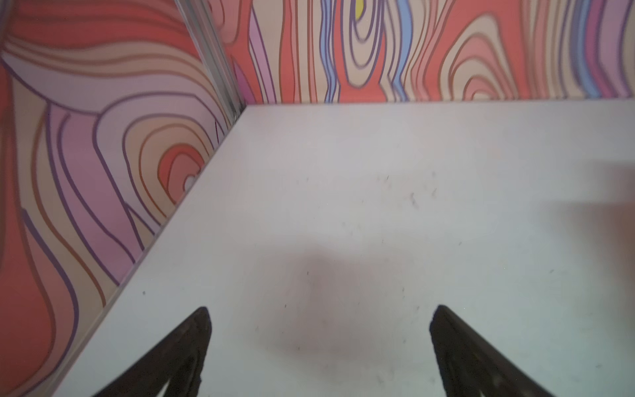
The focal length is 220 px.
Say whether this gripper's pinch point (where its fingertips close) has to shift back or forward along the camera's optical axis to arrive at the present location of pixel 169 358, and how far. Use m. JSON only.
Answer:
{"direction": "back", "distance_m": 0.021}

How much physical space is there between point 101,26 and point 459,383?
1.421 feet

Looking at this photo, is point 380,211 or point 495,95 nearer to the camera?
point 380,211

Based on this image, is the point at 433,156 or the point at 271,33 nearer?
the point at 433,156

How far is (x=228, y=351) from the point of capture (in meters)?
0.192

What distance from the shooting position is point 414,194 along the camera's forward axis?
27.2cm

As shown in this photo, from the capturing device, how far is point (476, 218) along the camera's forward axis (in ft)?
0.790

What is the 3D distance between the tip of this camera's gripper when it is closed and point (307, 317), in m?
0.120

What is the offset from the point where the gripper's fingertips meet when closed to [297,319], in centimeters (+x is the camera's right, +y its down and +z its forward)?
(-1.9, 5.5, 10.7)

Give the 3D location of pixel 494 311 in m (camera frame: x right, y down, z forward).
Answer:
(0.146, 0.091, 0.186)

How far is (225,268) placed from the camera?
0.795ft

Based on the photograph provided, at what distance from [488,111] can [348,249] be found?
0.318 m

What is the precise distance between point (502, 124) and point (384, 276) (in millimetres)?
295

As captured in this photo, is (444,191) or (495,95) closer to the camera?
(444,191)

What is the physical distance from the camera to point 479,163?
0.947 feet

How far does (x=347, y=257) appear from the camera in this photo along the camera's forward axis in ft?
0.762

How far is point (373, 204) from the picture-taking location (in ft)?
0.885

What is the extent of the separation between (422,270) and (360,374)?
101 mm

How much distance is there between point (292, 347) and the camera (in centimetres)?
18.8

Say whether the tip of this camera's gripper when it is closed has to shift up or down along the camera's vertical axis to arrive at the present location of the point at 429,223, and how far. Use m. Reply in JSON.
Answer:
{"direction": "up", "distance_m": 0.022}

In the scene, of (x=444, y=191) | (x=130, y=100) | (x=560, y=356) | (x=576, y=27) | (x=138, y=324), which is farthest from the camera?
(x=576, y=27)

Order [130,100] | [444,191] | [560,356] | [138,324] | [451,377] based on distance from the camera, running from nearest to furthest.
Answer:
[451,377]
[560,356]
[138,324]
[444,191]
[130,100]

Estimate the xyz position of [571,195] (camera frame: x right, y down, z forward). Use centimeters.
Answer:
(27.8, 0.1, 24.4)

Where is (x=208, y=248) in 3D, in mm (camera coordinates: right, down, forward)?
(-130, 59, 261)

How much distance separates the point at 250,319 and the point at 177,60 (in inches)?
15.37

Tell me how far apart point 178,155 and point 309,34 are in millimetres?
300

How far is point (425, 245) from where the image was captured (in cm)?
22.9
